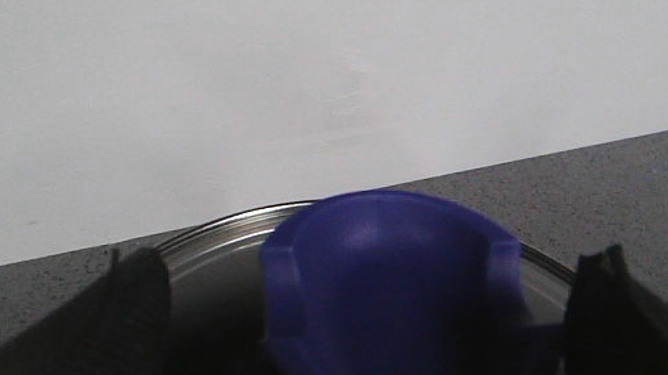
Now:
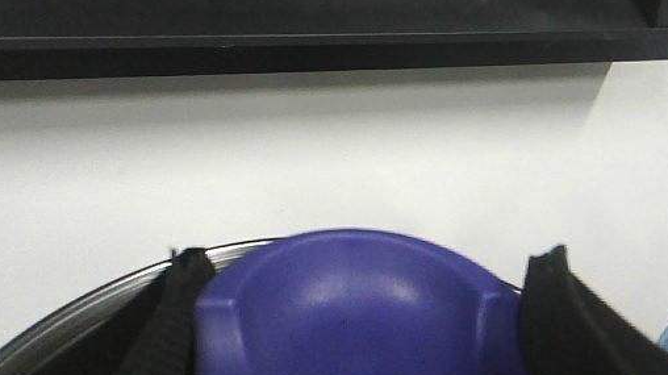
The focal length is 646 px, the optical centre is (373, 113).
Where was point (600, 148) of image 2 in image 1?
out of view
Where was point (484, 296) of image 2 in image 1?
on the gripper
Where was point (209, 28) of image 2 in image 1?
out of view
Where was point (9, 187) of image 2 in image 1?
out of view
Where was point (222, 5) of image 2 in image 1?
out of view
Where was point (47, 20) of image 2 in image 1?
out of view
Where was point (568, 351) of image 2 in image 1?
on the gripper
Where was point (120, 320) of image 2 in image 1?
on the gripper
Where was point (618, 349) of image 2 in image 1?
on the gripper
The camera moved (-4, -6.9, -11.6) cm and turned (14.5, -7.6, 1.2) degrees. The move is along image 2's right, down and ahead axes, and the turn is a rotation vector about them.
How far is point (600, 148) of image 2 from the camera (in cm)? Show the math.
Same point in image 1: out of view, so can't triangulate
Estimated depth ≈ 53.7 cm
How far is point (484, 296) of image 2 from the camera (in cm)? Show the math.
Same point in image 1: it moves with the camera, so can't triangulate
Estimated depth ≈ 10.7 cm
